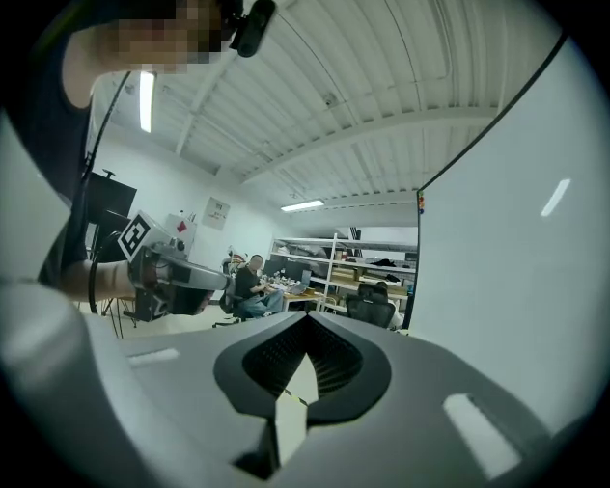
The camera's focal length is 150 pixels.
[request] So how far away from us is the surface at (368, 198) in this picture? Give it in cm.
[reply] 267.5 cm
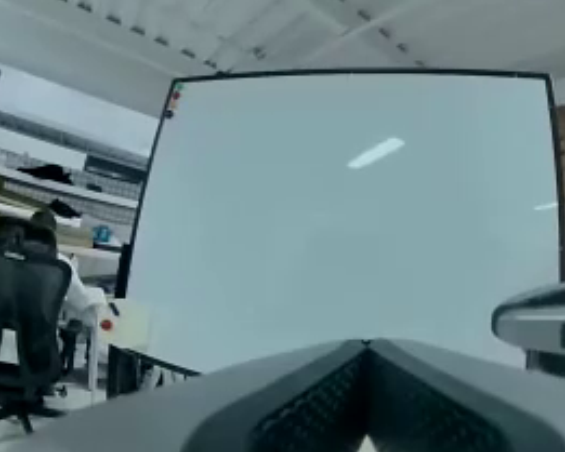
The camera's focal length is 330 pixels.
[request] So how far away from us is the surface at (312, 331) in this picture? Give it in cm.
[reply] 76.2 cm
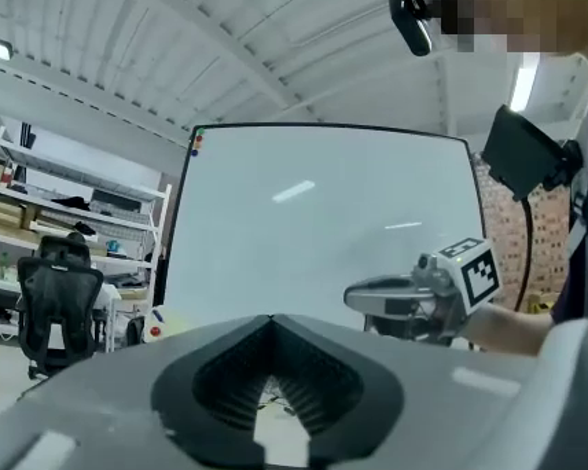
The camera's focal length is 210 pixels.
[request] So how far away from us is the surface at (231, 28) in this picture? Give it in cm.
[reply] 106.9 cm
